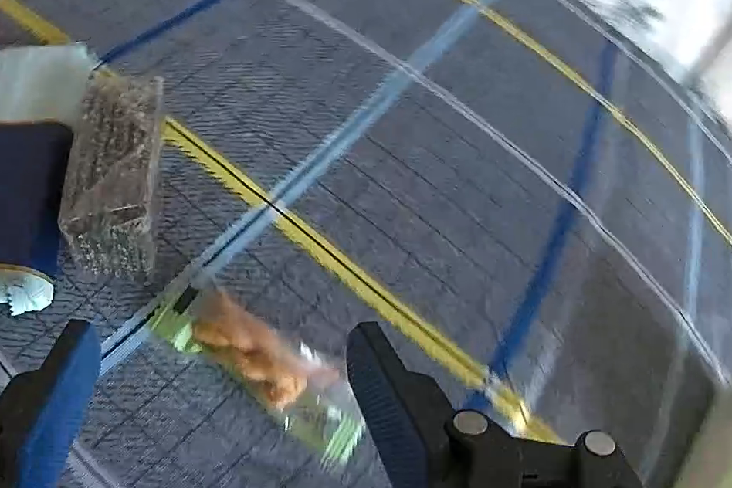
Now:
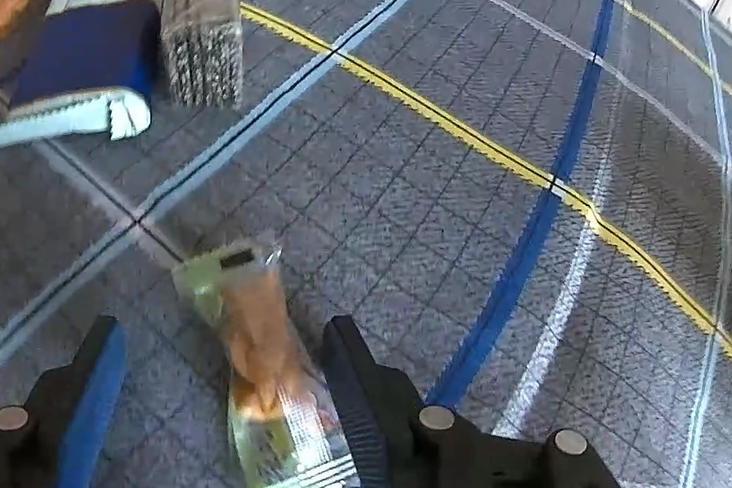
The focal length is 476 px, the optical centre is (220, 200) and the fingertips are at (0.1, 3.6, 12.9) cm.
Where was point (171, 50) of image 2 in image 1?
[71, 238]
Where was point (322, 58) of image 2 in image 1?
[255, 214]
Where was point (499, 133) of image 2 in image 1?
[443, 317]
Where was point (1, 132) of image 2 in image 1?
out of view
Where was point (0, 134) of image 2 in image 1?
out of view
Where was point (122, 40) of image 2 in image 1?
[25, 190]
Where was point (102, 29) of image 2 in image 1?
[6, 167]
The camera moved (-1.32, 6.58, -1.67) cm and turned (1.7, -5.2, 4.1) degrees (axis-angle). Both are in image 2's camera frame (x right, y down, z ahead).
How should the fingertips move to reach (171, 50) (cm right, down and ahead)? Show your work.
Match in image 1: (71, 238)
Lens distortion: small
With the camera's turn undone = (71, 238) rotated by (-1.7, 5.2, -4.1) degrees = (120, 260)
Shift in y = 260 - 50 = 210 px
Pixels from centre = 260 - 200 = 60 px
Depth = (focal length × move down - pixels from centre × move ahead) / shift = (476 × 6.58 - 60 × (-1.67)) / 210 = (3132.08 - (-100.2)) / 210 = 3232.28 / 210 = 15.4 cm
Right of the camera ≈ -1.7 cm
Down from the camera ≈ -5.1 cm
Offset = (right, down, depth) - fingertips = (-1.7, -5.1, 15.4) - (0.1, 3.6, 12.9) = (-1.8, -8.7, 2.5) cm
Between the fingers? no
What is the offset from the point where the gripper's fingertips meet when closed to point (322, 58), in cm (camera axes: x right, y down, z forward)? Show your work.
Match in image 1: (255, 214)
Lens distortion: small
With the camera's turn undone = (255, 214) rotated by (-1.7, 5.2, -4.1) degrees = (300, 224)
Shift in y = 224 - 58 = 166 px
Pixels from centre = 224 - 200 = 24 px
Depth = (focal length × move down - pixels from centre × move ahead) / shift = (476 × 6.58 - 24 × (-1.67)) / 166 = (3132.08 - (-40.08)) / 166 = 3172.16 / 166 = 19.1 cm
Right of the camera ≈ 4.3 cm
Down from the camera ≈ -6.0 cm
Offset = (right, down, depth) - fingertips = (4.3, -6.0, 19.1) - (0.1, 3.6, 12.9) = (4.2, -9.6, 6.2) cm
Between the fingers? no
